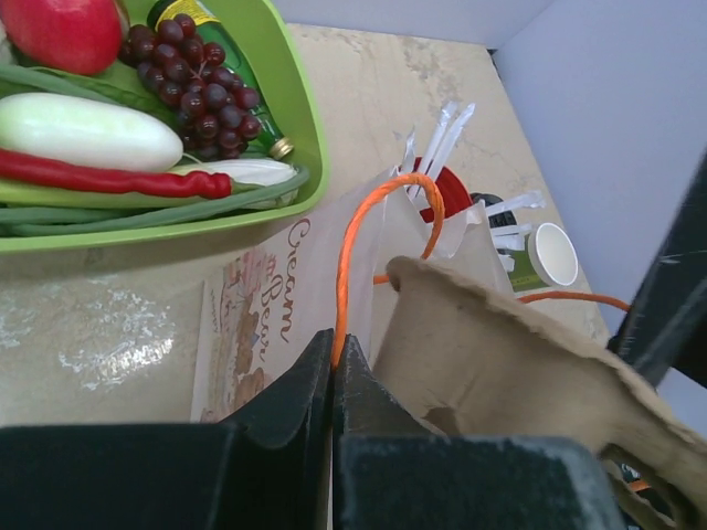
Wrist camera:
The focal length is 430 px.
<question>Does point (550, 70) lie beyond 40cm of the camera? Write 1 for yes and 0 for no.</question>
<answer>1</answer>
<question>I need to know which of point (50, 142) and point (420, 513) is farther from the camera.</question>
<answer>Point (50, 142)</answer>
<question>point (492, 407) or point (61, 200) nearer to camera</question>
<answer>Point (492, 407)</answer>
<question>Could you work out the distance between point (50, 142) and point (61, 200)? No need to be exact.</question>
<answer>Approximately 4cm</answer>
<question>Work out how far point (498, 65) is from the camera's viewpoint. No need to be exact.</question>
<answer>Approximately 90cm</answer>
<question>depth of point (87, 400)
No need to be exact.</question>
<answer>Approximately 34cm</answer>
<question>Length of the straight line joining point (550, 70) and point (420, 513)? No need to be exact.</question>
<answer>Approximately 96cm</answer>
